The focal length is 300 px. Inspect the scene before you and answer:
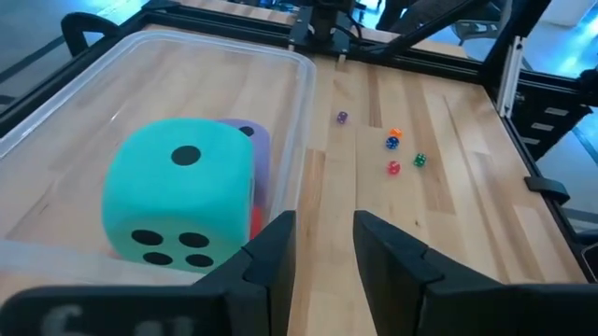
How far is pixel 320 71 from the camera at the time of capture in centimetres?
59.0

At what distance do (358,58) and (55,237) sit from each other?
585 millimetres

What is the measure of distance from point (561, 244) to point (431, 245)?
180mm

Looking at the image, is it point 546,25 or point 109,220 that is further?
point 546,25

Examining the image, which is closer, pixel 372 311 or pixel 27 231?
pixel 372 311

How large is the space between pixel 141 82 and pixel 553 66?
3.616 m

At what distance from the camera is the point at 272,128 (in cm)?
45.8

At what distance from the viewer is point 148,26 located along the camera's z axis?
0.621 m

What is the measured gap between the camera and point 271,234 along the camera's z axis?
0.273ft

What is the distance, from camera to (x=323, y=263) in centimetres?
32.1

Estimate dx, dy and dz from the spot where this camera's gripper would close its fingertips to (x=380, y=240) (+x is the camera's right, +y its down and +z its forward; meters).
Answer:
(0.011, -0.001, -0.030)

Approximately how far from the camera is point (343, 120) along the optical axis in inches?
19.44

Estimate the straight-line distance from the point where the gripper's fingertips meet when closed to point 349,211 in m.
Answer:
0.269

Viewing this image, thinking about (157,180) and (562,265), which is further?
(562,265)

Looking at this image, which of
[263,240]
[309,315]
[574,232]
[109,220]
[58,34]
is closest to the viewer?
[263,240]

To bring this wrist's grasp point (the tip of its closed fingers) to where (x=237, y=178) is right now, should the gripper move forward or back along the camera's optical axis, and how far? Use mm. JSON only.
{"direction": "forward", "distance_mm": 67}

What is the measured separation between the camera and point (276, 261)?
67 millimetres

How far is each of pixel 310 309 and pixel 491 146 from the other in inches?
16.35

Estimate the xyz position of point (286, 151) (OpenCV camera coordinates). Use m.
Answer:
(-0.020, -0.027, 0.425)

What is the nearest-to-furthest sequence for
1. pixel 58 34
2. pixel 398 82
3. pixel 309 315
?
pixel 309 315 → pixel 398 82 → pixel 58 34

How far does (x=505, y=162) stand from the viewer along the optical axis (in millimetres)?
476

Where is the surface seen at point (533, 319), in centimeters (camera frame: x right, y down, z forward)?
(2.8, 1.8, 3.6)

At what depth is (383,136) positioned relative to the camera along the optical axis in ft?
1.576

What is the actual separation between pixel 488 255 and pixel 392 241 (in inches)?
13.75

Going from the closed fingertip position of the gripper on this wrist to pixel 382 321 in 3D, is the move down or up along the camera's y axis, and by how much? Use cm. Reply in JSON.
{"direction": "down", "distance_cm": 2.2}

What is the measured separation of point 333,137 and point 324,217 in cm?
14.9

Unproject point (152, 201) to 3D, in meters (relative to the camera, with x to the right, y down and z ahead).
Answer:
(-0.079, 0.016, 0.160)
